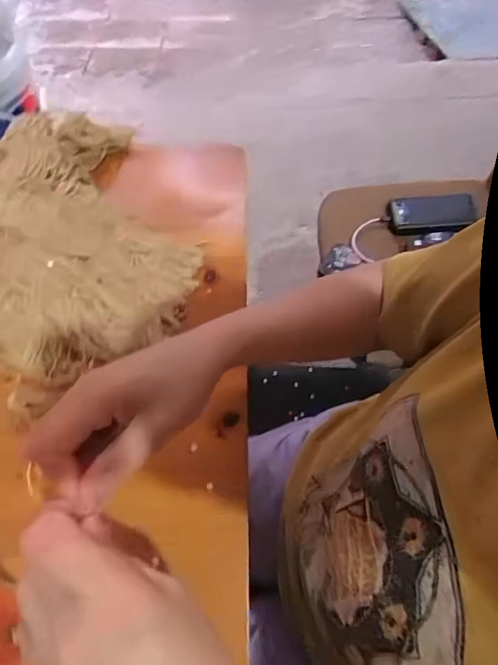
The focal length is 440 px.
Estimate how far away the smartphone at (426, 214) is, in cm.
82.0
